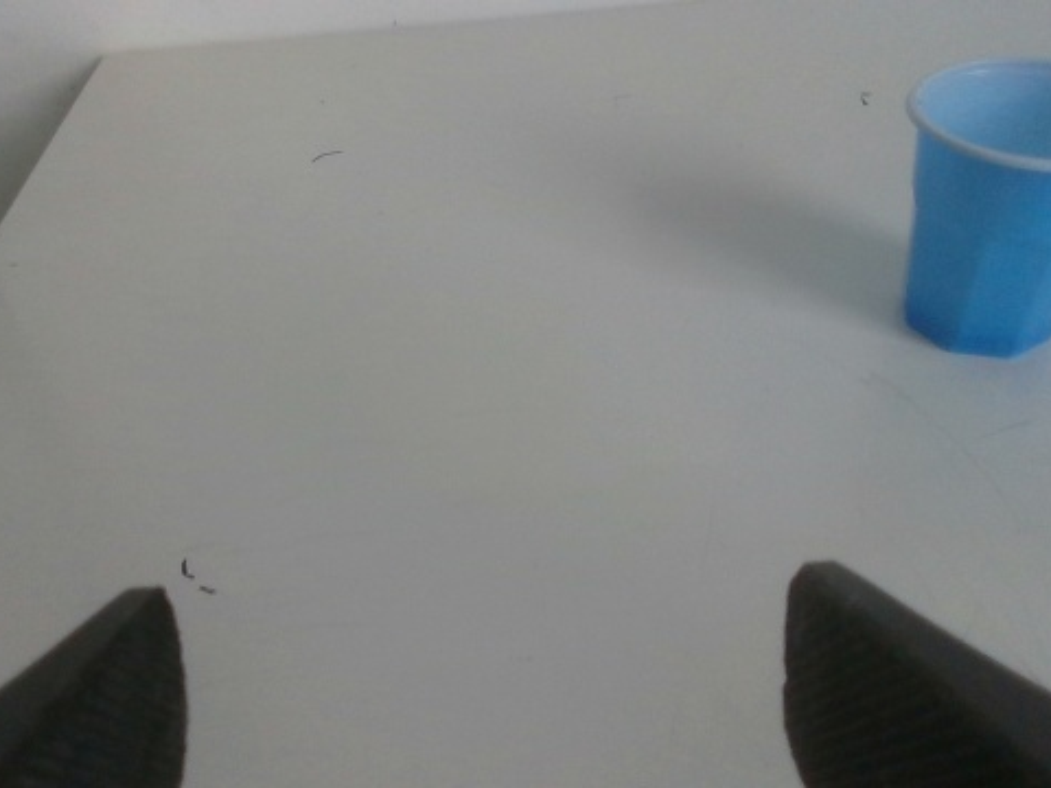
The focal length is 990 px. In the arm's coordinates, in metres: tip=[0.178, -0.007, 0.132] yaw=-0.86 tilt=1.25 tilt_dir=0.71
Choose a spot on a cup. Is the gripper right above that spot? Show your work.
Cup: at (1036, 128)
Spot straight below the gripper: below the image
Error right in the image ≈ 0.186 m
Error up in the image ≈ 0.229 m
Image right, in the arm's axes = (cos(yaw), sin(yaw)) = (cos(-0.86), sin(-0.86)) = (0.652, -0.758)
Image up, in the arm's axes = (-sin(yaw), cos(yaw)) = (0.758, 0.652)
Move = error right · image right + error up · image up = 0.186 · (0.652, -0.758) + 0.229 · (0.758, 0.652) = (0.295, 0.008) m
New position = tip + move = (0.178, -0.007) + (0.295, 0.008) = (0.473, 0.001) m
Length of the move = √(0.295² + 0.008²) = 0.295 m
Lined up (within 0.02 m)? 0.295 ≥ 0.02, so no
